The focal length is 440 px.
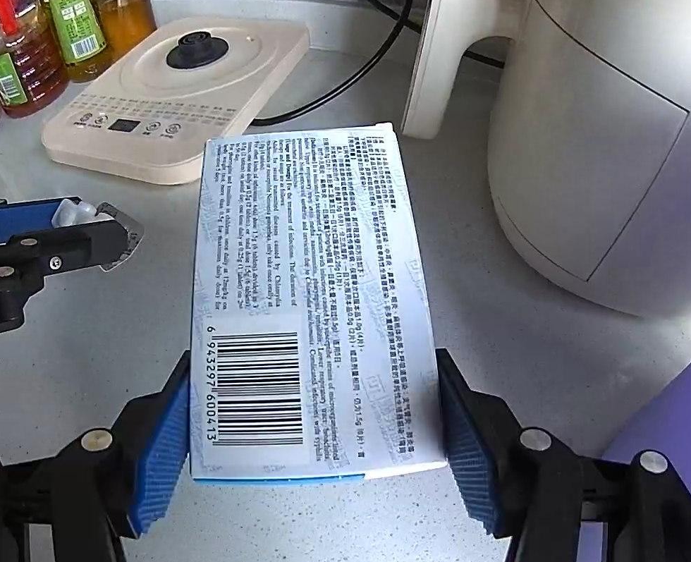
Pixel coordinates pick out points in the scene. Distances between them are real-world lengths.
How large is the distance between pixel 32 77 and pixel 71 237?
1.021ft

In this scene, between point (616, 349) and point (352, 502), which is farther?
point (616, 349)

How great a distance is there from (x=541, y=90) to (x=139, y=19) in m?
0.384

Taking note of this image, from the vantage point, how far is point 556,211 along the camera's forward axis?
0.192 metres

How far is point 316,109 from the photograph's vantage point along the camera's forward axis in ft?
1.043

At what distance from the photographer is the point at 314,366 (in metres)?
0.104

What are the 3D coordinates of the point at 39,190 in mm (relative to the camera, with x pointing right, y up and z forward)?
(-236, 66, 268)

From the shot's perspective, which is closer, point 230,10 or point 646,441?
point 646,441

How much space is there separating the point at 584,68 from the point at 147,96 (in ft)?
0.978

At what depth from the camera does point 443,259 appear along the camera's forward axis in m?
0.242

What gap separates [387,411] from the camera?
0.333 ft

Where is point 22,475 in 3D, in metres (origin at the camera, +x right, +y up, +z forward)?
(-0.064, -0.042, 0.063)

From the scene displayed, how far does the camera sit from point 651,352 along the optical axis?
208 mm

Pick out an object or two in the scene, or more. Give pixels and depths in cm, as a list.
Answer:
- light-blue medicine box (309, 295): 11.2 cm

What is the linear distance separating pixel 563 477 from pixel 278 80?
0.326 metres

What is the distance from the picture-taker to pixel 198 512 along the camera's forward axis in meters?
0.164

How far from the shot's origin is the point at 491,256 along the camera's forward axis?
0.799 ft
